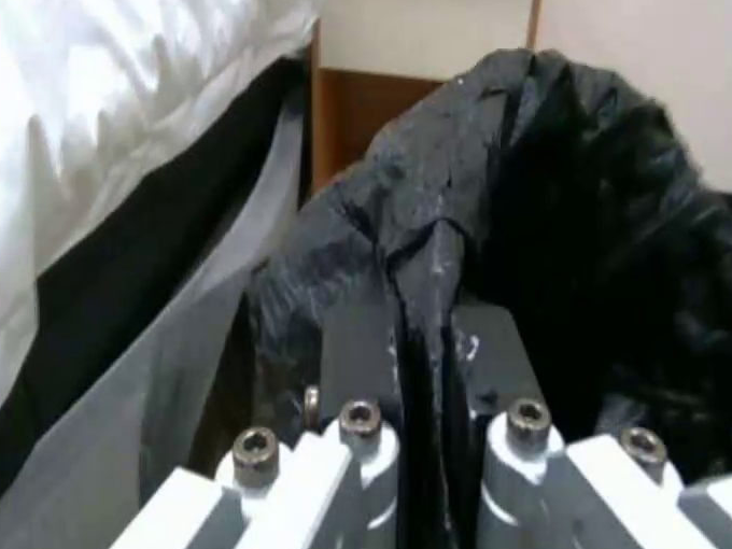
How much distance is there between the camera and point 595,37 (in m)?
1.207

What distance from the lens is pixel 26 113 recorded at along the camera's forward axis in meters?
0.297

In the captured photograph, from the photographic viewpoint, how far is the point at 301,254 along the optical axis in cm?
13.8

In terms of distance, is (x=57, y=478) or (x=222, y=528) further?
(x=57, y=478)

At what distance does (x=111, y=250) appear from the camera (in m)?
0.495

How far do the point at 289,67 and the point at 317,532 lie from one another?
1051mm

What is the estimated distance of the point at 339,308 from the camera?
118 mm

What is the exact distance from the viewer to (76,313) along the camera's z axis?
0.463m

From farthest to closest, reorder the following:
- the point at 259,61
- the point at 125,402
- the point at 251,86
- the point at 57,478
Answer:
the point at 251,86 → the point at 259,61 → the point at 125,402 → the point at 57,478

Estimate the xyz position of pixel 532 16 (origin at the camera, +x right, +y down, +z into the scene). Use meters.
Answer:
(0.280, -0.326, 0.896)

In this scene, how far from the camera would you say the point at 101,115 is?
0.392 metres

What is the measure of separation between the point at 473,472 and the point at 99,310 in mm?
482

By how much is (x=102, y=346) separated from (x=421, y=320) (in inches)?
18.73

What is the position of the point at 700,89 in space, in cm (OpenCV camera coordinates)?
(76.3, -31.6, 120.7)

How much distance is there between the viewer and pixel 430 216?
129 mm

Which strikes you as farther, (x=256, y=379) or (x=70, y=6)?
(x=70, y=6)

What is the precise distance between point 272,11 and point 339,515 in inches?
28.59

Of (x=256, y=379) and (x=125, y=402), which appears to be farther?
(x=125, y=402)

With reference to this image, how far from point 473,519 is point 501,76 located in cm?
10.5

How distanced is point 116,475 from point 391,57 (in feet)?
2.296

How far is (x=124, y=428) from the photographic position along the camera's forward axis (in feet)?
1.630

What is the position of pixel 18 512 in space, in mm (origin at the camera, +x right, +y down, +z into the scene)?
(-276, 142, 408)

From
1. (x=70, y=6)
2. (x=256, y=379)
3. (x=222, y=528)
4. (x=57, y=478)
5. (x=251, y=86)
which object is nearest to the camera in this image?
(x=222, y=528)
